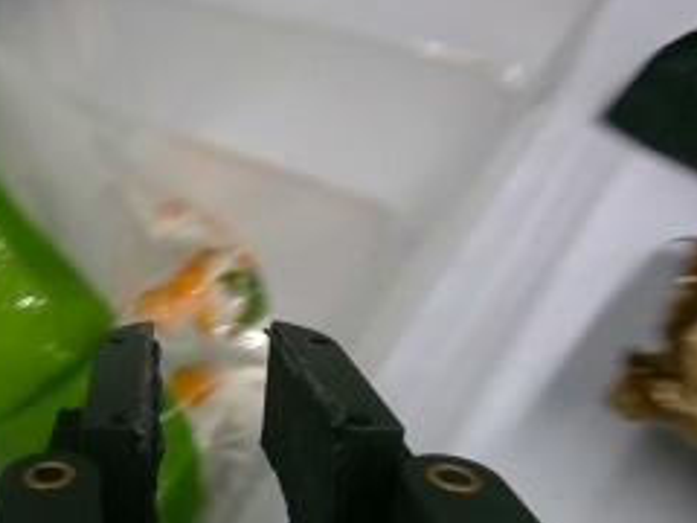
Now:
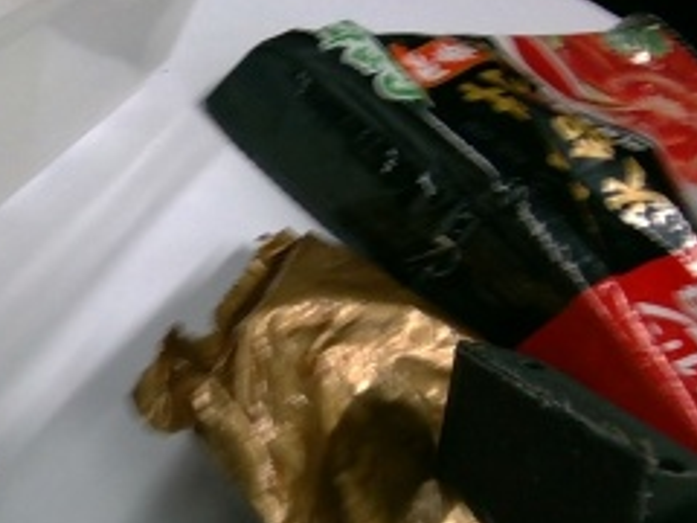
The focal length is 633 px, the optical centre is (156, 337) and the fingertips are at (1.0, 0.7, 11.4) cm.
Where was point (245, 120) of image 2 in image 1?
[652, 121]
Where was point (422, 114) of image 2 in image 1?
out of view
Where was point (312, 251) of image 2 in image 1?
out of view
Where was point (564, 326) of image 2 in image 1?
out of view
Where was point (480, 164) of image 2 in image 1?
out of view
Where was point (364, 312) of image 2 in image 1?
out of view
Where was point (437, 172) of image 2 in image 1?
out of view
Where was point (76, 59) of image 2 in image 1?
[518, 116]
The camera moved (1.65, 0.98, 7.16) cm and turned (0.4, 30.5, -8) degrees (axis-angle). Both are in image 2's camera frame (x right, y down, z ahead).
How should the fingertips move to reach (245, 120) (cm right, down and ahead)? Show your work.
Same point in image 1: (652, 121)
Lens distortion: small
Without the rotation = (652, 121) rotated by (-0.4, -30.5, 8) degrees = (259, 207)
Parallax in y = 207 - 120 = 87 px
Pixels from centre = 207 - 337 = -130 px
Depth = (focal length * move down - pixels from centre * move ahead) / parallax = (633 * 0.98 - (-130) * 7.16) / 87 = (620.34 - (-930.8)) / 87 = 1551.14 / 87 = 17.8 cm
Right of the camera = (x - centre x) * depth / focal length = (245 - 156) * 17.8 / 633 = 2.5 cm
Down from the camera = (y - centre y) * depth / focal length = (120 - 337) * 17.8 / 633 = -6.1 cm
Offset = (right, down, depth) - fingertips = (2.5, -6.1, 17.8) - (1.0, 0.7, 11.4) = (1.5, -6.8, 6.4) cm
Between the fingers? no
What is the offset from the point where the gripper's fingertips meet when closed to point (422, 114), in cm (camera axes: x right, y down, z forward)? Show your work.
Same point in image 1: out of view, so can't triangulate
Depth by eye ~ 15.5 cm
Right of the camera = (x - centre x) * depth / focal length = (422 - 156) * 15.5 / 633 = 6.5 cm
Down from the camera = (y - centre y) * depth / focal length = (114 - 337) * 15.5 / 633 = -5.5 cm
Offset = (right, down, depth) - fingertips = (6.5, -5.5, 15.5) - (1.0, 0.7, 11.4) = (5.5, -6.2, 4.1) cm
Between the fingers? no
